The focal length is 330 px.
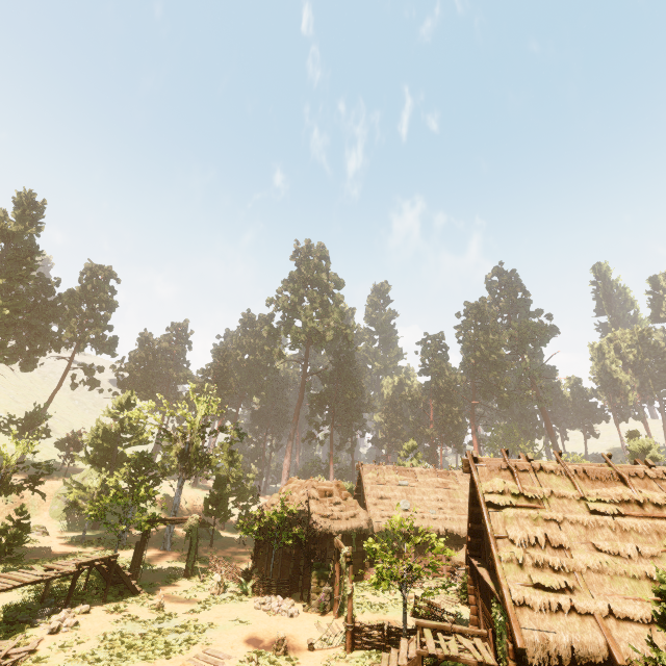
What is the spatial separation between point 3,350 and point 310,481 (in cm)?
3932

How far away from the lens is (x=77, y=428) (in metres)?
74.8

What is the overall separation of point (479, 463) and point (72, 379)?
59.4 metres

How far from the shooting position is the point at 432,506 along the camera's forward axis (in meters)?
28.3

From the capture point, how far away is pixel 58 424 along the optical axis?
6912 cm

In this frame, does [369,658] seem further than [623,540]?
Yes

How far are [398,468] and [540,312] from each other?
6299 centimetres

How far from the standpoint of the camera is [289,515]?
22.9m

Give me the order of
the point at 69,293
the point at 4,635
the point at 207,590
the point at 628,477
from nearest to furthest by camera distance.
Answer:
the point at 628,477, the point at 4,635, the point at 207,590, the point at 69,293

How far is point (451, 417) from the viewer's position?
6391cm

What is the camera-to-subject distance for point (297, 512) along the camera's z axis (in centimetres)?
2167

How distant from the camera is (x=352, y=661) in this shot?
44.3 feet

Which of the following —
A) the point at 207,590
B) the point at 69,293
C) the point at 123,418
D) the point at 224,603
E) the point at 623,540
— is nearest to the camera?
the point at 623,540

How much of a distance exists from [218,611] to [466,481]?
23.6 metres

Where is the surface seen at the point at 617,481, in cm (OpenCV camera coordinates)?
(1043, 543, 1220)

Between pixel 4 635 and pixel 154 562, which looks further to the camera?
pixel 154 562

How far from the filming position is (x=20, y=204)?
141 feet

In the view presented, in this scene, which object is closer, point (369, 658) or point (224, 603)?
point (369, 658)

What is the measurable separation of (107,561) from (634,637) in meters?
21.3

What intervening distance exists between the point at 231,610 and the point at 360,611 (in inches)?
271

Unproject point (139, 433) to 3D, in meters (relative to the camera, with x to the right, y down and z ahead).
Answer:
(-21.83, 11.36, 37.66)

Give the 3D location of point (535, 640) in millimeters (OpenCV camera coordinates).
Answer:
(5038, 7654, 8289)

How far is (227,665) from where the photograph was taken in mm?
12438
